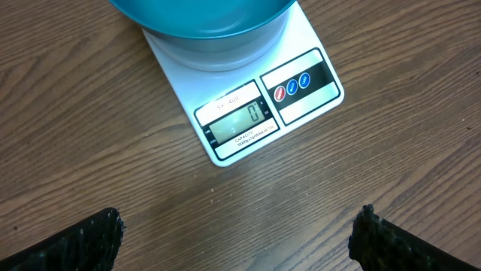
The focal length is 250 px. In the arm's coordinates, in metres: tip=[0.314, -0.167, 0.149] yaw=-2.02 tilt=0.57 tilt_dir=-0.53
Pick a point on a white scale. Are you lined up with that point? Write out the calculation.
White scale: pixel (248, 102)
Spot straight below the gripper: (232, 187)
Gap right in the picture ~ 0.014 m
Gap up in the picture ~ 0.082 m
Picture right, in the arm's axes = (cos(yaw), sin(yaw)) = (cos(-2.02), sin(-2.02)) = (-0.434, -0.901)
Picture up, in the arm's axes = (-sin(yaw), cos(yaw)) = (0.901, -0.434)
Move = gap right * picture right + gap up * picture up = 0.014 * (-0.434, -0.901) + 0.082 * (0.901, -0.434) = (0.068, -0.048) m
Target = tip + move = (0.314, -0.167) + (0.068, -0.048) = (0.382, -0.215) m
Distance to move = sqrt(0.068**2 + (-0.048)**2) = 0.083 m
Lined up (within 0.02 m)? 0.083 >= 0.02, so no
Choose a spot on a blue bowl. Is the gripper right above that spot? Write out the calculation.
Blue bowl: pixel (188, 19)
Spot straight below the gripper: (232, 187)
Gap right in the picture ~ -0.042 m
Gap up in the picture ~ 0.149 m
Picture right, in the arm's axes = (cos(yaw), sin(yaw)) = (cos(-2.02), sin(-2.02)) = (-0.434, -0.901)
Picture up, in the arm's axes = (-sin(yaw), cos(yaw)) = (0.901, -0.434)
Move = gap right * picture right + gap up * picture up = -0.042 * (-0.434, -0.901) + 0.149 * (0.901, -0.434) = (0.152, -0.027) m
Target = tip + move = (0.314, -0.167) + (0.152, -0.027) = (0.466, -0.194) m
Distance to move = sqrt(0.152**2 + (-0.027)**2) = 0.154 m
Lined up (within 0.02 m)? 0.154 >= 0.02, so no
